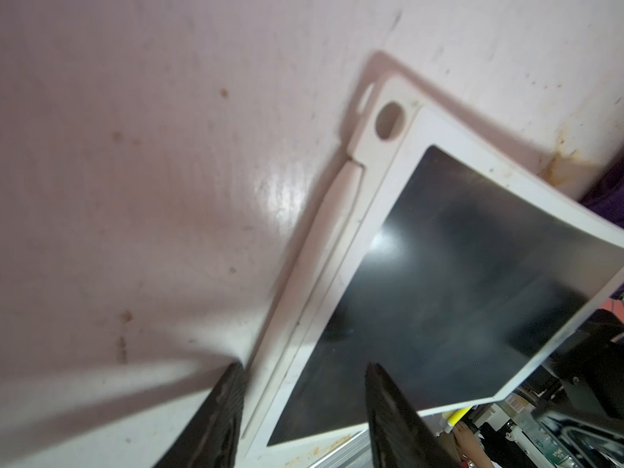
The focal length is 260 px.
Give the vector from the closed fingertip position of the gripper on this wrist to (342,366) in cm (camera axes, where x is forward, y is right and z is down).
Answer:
(1.6, 1.6, 0.3)

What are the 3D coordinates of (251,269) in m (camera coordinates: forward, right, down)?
(0.074, -0.017, 0.009)

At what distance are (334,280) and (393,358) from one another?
6.7 centimetres

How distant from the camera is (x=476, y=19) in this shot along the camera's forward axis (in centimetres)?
6.8

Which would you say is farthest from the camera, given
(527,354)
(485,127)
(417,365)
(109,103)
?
(527,354)

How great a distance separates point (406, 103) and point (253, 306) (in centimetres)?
6.8

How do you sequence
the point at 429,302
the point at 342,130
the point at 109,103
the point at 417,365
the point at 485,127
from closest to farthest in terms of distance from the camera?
the point at 109,103 → the point at 342,130 → the point at 485,127 → the point at 429,302 → the point at 417,365

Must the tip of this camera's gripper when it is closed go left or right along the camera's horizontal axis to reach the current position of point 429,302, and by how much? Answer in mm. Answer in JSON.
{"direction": "right", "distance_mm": 54}

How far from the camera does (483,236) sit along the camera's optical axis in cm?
10.6

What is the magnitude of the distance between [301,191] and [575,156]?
0.594ft

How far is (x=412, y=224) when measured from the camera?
3.40 inches

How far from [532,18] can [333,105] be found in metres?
0.07

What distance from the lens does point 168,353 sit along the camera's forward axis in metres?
0.07

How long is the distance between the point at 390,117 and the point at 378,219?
0.03 metres

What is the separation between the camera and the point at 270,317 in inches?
3.53

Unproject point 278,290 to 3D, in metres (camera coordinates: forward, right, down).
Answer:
(0.085, -0.011, 0.017)

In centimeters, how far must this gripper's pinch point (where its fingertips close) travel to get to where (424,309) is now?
5.9

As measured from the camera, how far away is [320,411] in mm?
127

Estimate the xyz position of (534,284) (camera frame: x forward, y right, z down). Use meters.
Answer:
(0.147, 0.120, 0.025)

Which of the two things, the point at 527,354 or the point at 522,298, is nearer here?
the point at 522,298

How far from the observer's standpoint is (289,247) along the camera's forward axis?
77 millimetres

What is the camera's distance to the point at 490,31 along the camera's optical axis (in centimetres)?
7.3

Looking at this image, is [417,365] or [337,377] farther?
[417,365]

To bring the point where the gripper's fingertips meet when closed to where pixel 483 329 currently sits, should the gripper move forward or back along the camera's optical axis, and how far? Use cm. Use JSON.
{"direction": "forward", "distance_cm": 6.0}

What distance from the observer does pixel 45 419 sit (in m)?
0.06

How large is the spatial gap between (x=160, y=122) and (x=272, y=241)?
0.04 metres
